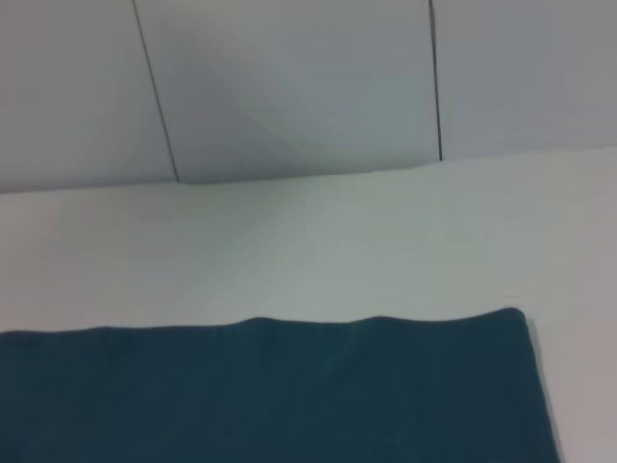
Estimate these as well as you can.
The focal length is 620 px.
Depth estimate for the spot at pixel (x=208, y=167), please.
Answer:
0.936m
Depth estimate for the spot at pixel (x=266, y=157), please.
Answer:
0.903m
Depth estimate for the spot at pixel (x=278, y=443), please.
Answer:
0.393m
Depth estimate for the spot at pixel (x=482, y=318), please.
Answer:
0.490m
Depth estimate for the spot at pixel (x=268, y=351), please.
Answer:
0.491m
